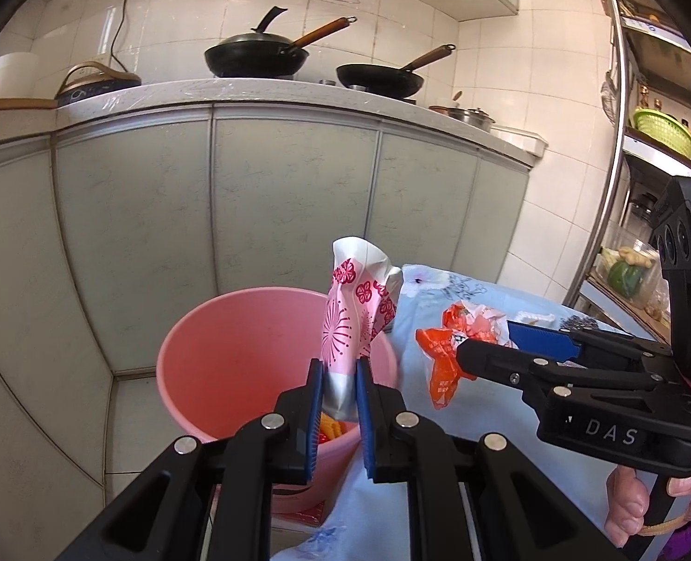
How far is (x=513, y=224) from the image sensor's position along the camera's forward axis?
3.574ft

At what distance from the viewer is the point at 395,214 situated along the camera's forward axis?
79.2cm

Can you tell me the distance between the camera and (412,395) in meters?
0.23

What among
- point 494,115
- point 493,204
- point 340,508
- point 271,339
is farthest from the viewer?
point 494,115

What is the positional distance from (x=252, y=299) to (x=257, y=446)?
11.43 inches

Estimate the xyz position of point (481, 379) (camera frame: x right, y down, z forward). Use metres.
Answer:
(0.143, 0.102, 0.263)

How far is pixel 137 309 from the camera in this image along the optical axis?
1.898 feet

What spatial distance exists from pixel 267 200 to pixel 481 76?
4.238 feet

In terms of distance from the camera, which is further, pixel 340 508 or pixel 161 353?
pixel 161 353

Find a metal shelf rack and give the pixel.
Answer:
(617, 165)

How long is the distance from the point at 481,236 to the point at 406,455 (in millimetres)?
1103

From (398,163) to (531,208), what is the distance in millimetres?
720

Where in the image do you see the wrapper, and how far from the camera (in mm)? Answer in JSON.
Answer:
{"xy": [458, 338], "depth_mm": 152}

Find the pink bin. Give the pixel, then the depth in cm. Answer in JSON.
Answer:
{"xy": [231, 352], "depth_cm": 33.5}

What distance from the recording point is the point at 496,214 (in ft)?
3.28

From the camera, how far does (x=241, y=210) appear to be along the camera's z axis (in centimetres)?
59.9

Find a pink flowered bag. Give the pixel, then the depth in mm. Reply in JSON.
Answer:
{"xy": [359, 305], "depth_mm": 132}

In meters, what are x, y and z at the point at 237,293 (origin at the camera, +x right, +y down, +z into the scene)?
(-0.128, 0.015, 0.323)

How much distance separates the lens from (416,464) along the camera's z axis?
2.30 inches

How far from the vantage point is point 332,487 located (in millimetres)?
275

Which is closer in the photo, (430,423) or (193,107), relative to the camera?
(430,423)
